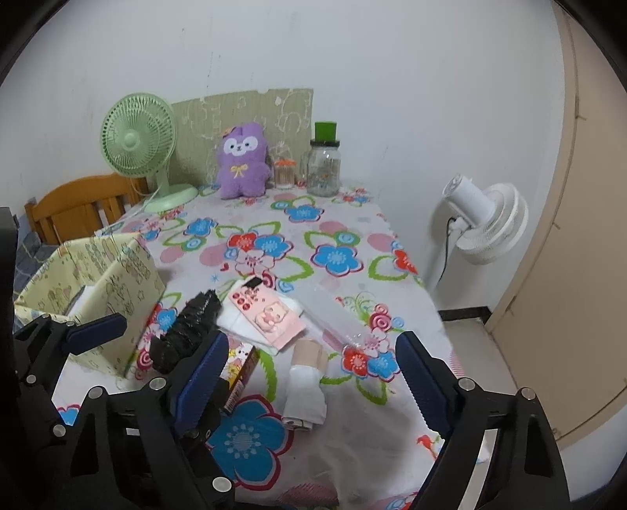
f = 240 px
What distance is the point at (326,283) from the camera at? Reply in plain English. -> The point at (326,283) sits 0.332 m from the camera.
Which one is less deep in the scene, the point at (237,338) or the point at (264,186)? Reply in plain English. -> The point at (237,338) and the point at (264,186) differ in depth, and the closer of them is the point at (237,338).
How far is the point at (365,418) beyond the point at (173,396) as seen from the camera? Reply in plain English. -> The point at (365,418) sits deeper in the scene than the point at (173,396), by 0.124 m.
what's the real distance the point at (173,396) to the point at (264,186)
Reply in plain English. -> The point at (173,396) and the point at (264,186) sit about 0.590 m from each other.
